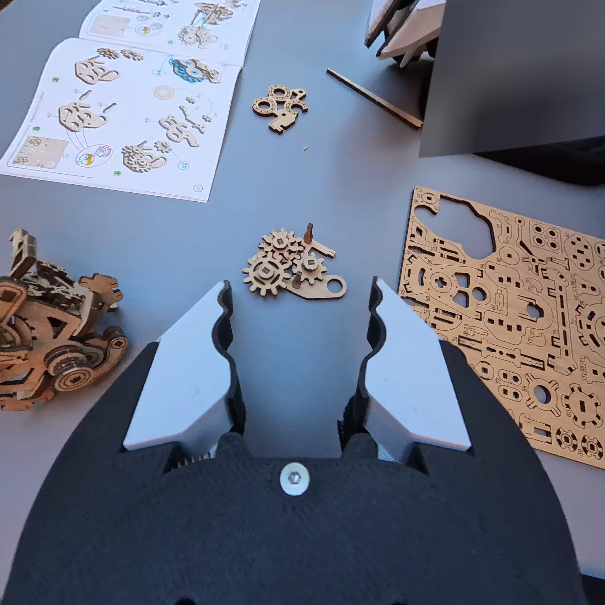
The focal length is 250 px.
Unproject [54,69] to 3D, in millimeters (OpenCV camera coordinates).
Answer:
(-193, -182, 198)

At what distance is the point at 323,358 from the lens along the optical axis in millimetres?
150

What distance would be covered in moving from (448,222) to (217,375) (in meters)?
0.199

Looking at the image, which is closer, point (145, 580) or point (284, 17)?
point (145, 580)

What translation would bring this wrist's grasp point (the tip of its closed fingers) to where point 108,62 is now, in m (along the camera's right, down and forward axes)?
(-0.157, -0.181, 0.054)

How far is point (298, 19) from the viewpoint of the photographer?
0.266 meters

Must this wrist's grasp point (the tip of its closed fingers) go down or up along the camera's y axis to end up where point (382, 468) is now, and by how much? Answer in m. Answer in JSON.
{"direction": "down", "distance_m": 0.048}

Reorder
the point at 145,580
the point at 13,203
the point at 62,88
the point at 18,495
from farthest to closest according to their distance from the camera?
the point at 62,88 > the point at 13,203 > the point at 18,495 > the point at 145,580

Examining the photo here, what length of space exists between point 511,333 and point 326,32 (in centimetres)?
33.3

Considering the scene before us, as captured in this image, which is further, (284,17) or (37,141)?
(284,17)

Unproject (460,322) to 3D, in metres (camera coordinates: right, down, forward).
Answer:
(0.103, 0.013, 0.165)

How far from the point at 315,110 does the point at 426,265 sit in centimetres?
16.7

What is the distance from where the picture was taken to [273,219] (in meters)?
0.180

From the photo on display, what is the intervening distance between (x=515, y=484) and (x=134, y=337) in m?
0.167

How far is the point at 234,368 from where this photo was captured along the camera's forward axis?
3.12 inches

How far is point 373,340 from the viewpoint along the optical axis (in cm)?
10.4

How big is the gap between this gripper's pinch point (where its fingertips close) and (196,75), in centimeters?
20.7

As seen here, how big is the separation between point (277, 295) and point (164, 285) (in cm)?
7.0

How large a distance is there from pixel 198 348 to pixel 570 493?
0.681ft

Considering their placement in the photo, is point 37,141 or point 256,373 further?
point 37,141

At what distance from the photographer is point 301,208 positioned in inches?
7.31

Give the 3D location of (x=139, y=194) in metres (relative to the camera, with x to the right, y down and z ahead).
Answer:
(-0.113, -0.074, 0.176)

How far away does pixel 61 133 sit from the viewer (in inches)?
7.29

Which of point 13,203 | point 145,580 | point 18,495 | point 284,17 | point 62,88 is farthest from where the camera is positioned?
point 284,17

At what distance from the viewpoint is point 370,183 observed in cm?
20.0

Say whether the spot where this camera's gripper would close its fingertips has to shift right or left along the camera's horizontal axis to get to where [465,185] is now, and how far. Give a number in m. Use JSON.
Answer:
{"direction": "right", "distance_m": 0.135}

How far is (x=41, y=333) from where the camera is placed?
10.5 cm
